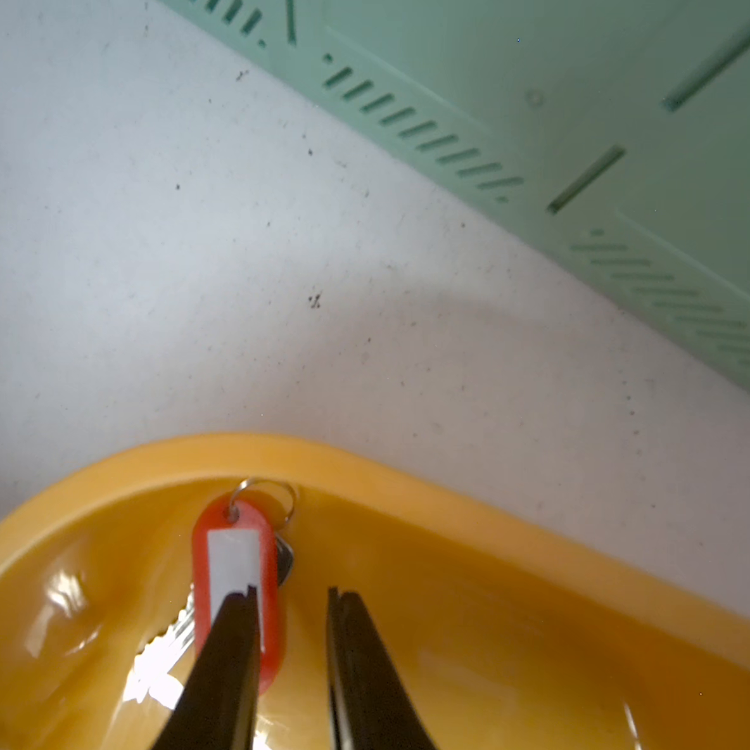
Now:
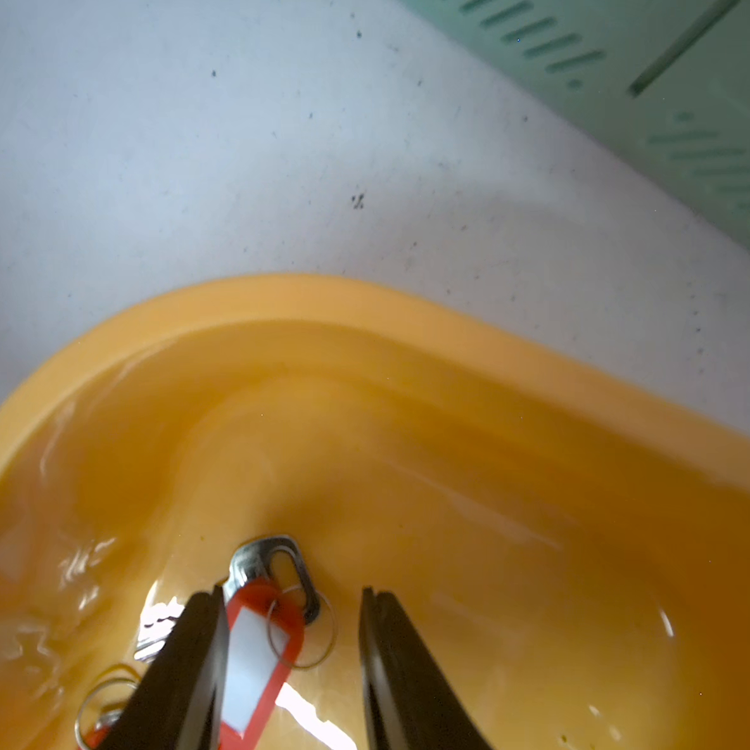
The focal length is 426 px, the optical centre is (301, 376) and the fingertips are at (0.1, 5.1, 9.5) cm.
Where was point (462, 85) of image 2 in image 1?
[404, 196]
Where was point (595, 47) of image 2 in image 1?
[514, 174]
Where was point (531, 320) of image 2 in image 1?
[481, 408]
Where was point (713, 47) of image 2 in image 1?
[611, 183]
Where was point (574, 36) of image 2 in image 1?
[496, 164]
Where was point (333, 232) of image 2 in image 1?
[292, 330]
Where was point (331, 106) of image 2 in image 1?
[287, 215]
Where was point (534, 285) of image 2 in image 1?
[481, 375]
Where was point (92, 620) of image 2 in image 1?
[57, 736]
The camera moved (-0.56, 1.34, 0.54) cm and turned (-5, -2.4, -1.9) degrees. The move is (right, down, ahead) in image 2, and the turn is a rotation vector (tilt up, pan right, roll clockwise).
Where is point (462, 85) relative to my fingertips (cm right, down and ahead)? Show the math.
In image 1: (404, 196)
Lens distortion: small, but non-square pixels can throw off triangulation
Depth by eye: about 11.3 cm
Right of the camera: about 4.3 cm
Down from the camera: about -7.2 cm
Offset = (right, down, depth) - fingertips = (4.3, -7.2, 11.3) - (0.1, 5.1, 9.5) = (4.2, -12.3, 1.8) cm
Is that point where the fingertips would close? no
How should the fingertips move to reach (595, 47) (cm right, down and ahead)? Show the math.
In image 1: (514, 174)
Lens distortion: small
Corrected for the turn = (514, 174) rotated by (5, 2.4, 1.9) degrees = (555, 129)
Shift in y = 129 - 47 = 82 px
Pixels from centre = 129 - 376 = -247 px
Depth = (focal length * move down - pixels from centre * move ahead) / shift = (426 * 1.34 - (-247) * 0.54) / 82 = (570.84 - (-133.38)) / 82 = 704.22 / 82 = 8.6 cm
Right of the camera: about 6.0 cm
Down from the camera: about -6.2 cm
Offset = (right, down, depth) - fingertips = (6.0, -6.2, 8.6) - (0.1, 5.1, 9.5) = (5.9, -11.3, -0.9) cm
Is that point where the fingertips would close? no
